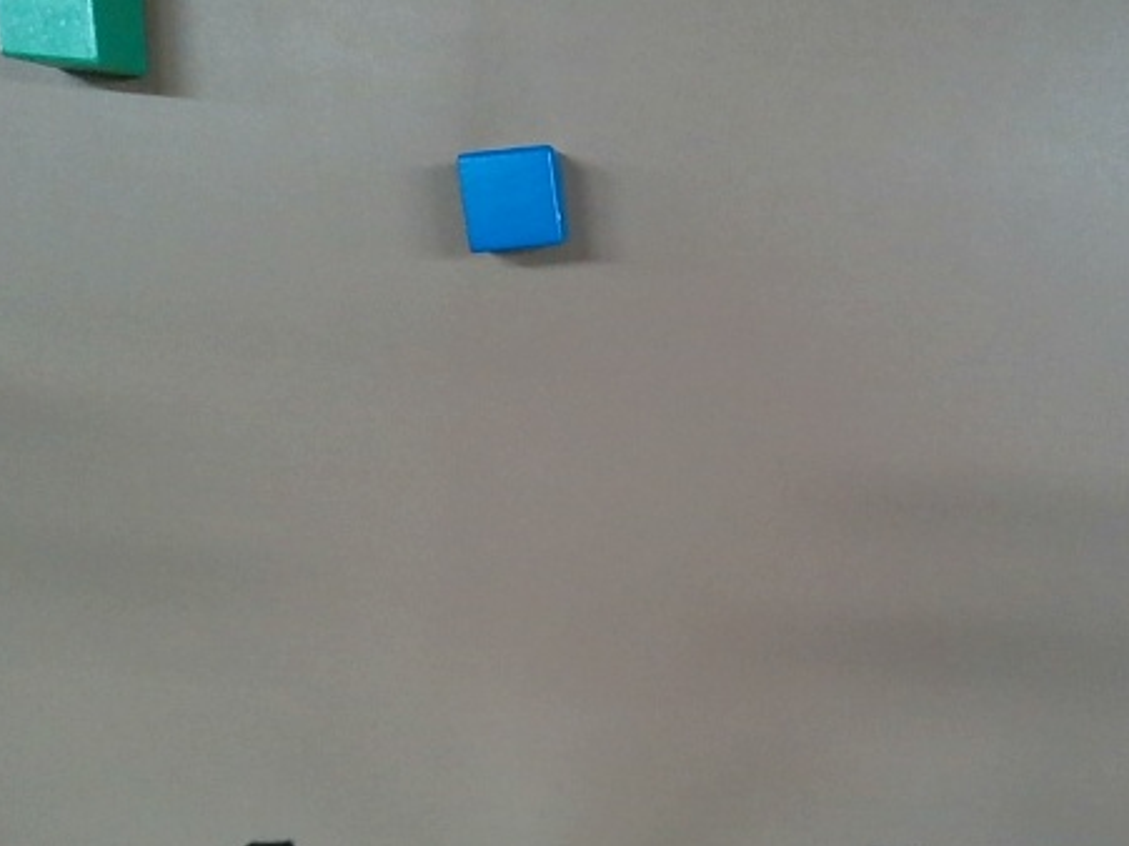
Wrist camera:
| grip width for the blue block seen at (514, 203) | 5.0 centimetres. |
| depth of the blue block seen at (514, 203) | 49.9 centimetres. |
